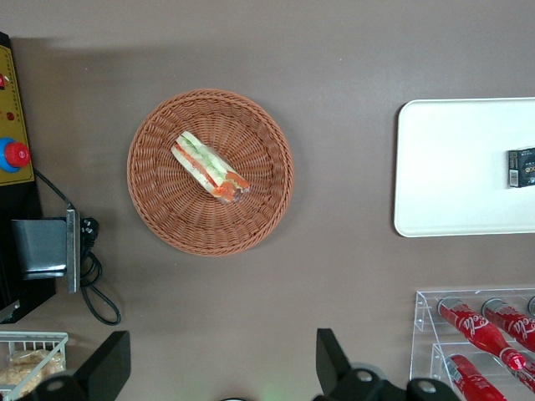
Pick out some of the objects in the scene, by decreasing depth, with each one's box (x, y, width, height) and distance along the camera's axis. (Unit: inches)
clear plastic bin: [410, 288, 125, 113], 27.6 in
white plastic basket: [0, 332, 69, 69], 26.2 in
packaged bread: [10, 349, 55, 23], 25.5 in
white tray: [395, 98, 140, 139], 25.0 in
round wicker basket: [128, 89, 165, 167], 24.5 in
red soda bottle: [482, 298, 53, 54], 23.5 in
red soda bottle: [438, 297, 88, 73], 22.4 in
red soda bottle: [446, 354, 61, 47], 21.6 in
emergency stop button: [0, 138, 30, 35], 21.1 in
wrapped sandwich: [171, 131, 79, 73], 20.7 in

